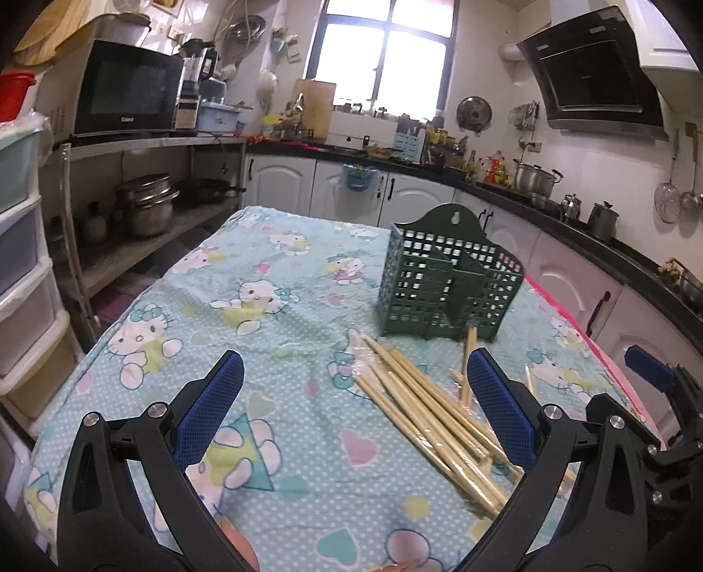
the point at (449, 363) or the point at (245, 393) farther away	the point at (449, 363)
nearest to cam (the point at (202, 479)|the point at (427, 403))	the point at (202, 479)
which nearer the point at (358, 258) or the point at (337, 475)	the point at (337, 475)
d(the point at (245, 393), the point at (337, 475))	10.7 centimeters
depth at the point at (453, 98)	165.4 centimeters
